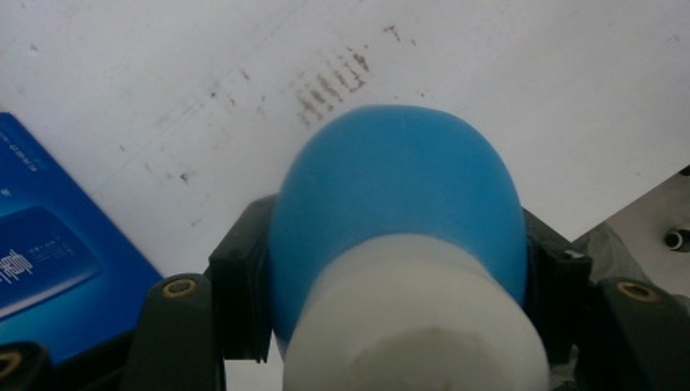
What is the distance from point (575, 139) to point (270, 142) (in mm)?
257

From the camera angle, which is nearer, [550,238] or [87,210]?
[550,238]

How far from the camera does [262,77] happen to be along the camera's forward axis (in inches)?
11.37

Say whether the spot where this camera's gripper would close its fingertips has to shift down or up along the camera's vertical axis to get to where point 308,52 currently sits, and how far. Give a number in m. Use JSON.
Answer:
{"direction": "up", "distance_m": 0.123}

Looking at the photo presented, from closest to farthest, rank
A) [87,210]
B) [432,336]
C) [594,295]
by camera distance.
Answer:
[432,336]
[594,295]
[87,210]

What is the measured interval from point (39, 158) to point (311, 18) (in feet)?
0.83

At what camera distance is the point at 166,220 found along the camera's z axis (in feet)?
1.04

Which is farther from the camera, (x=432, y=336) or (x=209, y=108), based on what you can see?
(x=209, y=108)

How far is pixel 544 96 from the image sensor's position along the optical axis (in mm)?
289

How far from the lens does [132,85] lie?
0.956 feet

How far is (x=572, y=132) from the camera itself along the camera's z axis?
295 millimetres

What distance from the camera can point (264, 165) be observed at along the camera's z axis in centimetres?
30.5

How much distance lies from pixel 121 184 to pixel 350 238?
30.8 cm

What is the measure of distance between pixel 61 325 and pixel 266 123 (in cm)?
19.9

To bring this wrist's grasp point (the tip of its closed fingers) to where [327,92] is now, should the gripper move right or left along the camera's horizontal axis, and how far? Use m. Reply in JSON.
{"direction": "left", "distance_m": 0.024}

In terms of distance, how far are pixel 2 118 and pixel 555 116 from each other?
45.6 centimetres

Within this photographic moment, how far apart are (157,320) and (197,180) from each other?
264mm

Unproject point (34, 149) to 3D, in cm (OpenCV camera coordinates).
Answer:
(-26.1, -3.9, 29.4)

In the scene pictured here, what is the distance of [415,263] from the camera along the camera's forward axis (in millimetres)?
62

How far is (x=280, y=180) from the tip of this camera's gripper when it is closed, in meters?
0.21

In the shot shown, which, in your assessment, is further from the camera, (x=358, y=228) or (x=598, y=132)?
(x=598, y=132)

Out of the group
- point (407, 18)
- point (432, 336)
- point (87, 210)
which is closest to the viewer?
point (432, 336)

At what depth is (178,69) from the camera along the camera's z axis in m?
0.29

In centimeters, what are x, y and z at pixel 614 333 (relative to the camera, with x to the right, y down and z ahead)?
(4.9, 2.5, 6.4)

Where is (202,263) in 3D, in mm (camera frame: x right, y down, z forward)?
(-131, 62, 325)

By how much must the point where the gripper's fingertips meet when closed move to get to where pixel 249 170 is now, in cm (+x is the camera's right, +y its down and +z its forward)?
(-9.2, -3.0, 19.2)

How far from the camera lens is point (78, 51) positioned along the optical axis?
0.939 ft
